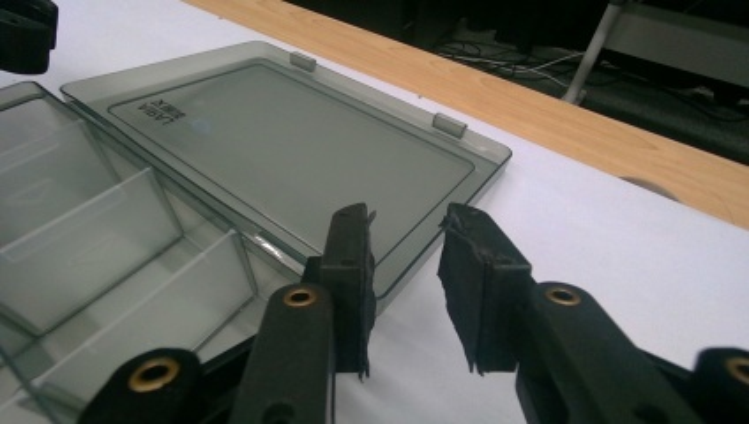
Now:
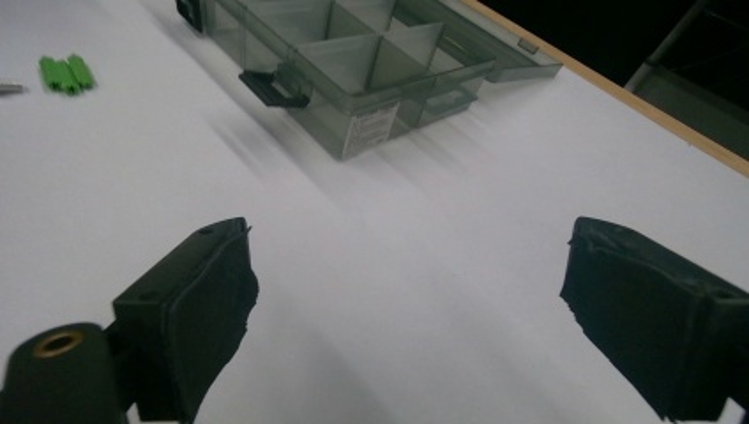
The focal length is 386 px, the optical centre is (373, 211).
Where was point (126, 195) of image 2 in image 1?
out of view
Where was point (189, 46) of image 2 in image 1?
out of view
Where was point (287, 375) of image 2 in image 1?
out of view
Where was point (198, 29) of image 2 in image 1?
out of view
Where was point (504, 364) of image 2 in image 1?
out of view
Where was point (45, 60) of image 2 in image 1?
out of view
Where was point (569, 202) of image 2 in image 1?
out of view
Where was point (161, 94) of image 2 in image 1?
out of view
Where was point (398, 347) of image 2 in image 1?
out of view
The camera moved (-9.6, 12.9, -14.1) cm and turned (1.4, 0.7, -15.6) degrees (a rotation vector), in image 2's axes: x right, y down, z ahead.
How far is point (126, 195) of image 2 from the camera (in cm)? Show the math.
Same point in image 1: out of view, so can't triangulate
Estimated depth ≈ 16.4 cm
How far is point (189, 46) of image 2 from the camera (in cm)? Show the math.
Same point in image 1: out of view, so can't triangulate
Estimated depth ≈ 24.8 cm
